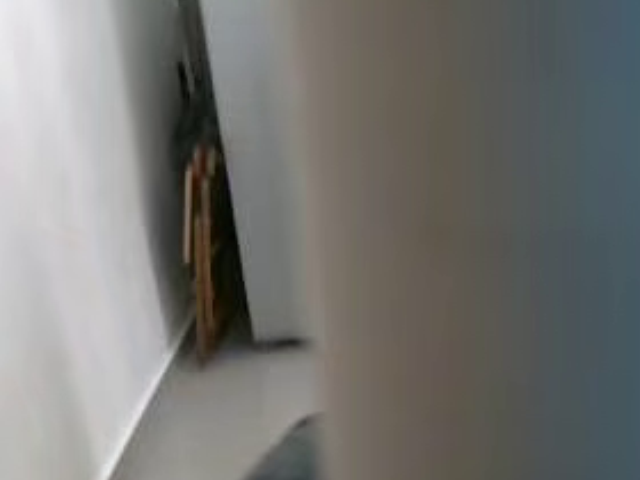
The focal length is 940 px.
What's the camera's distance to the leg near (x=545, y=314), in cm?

5.2 centimetres.

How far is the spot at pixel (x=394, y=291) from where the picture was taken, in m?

0.055 metres.

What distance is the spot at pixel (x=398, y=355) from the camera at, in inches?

2.2 inches.

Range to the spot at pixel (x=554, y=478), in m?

0.052 metres.

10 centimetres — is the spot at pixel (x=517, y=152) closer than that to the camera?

Yep.

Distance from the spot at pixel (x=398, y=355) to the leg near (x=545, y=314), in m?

0.009 metres.

